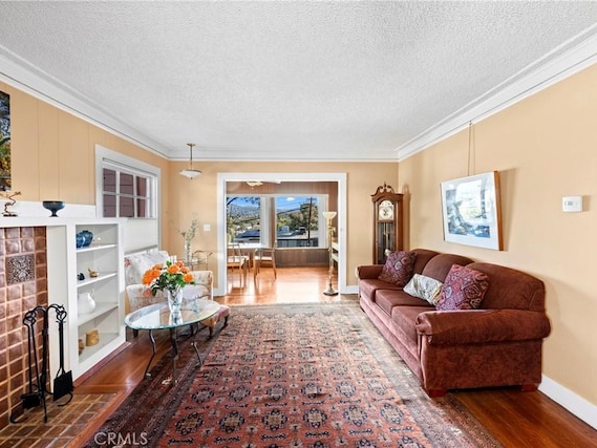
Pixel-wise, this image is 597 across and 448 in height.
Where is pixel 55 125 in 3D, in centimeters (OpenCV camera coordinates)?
(-220, -89, 267)

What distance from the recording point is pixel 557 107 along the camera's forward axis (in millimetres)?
2229

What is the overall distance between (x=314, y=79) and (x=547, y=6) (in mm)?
1523

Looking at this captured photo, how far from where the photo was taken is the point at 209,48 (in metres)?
2.04

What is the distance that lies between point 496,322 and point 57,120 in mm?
4102

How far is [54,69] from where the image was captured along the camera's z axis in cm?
235

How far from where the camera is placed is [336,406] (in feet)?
7.16

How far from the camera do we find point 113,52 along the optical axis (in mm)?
2097

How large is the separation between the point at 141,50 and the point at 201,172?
3.20m

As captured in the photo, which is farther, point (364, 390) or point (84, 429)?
point (364, 390)

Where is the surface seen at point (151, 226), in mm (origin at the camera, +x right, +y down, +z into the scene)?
(-2339, 34, 4697)

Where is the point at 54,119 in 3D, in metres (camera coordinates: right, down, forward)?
(-2.20, -0.94, 2.66)

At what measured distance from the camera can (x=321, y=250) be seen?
883cm

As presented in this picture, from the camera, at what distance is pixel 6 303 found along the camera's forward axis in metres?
2.01

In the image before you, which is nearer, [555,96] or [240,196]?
[555,96]

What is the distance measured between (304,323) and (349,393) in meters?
1.55

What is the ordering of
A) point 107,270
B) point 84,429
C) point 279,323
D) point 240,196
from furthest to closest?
point 240,196 > point 279,323 > point 107,270 > point 84,429

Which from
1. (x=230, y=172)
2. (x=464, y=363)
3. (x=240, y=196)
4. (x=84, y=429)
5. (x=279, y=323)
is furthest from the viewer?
(x=240, y=196)

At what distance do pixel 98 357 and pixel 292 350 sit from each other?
6.04 ft

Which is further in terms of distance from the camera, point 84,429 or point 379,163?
point 379,163

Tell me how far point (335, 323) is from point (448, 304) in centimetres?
162

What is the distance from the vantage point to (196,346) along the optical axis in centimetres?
319

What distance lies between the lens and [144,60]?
2.19m
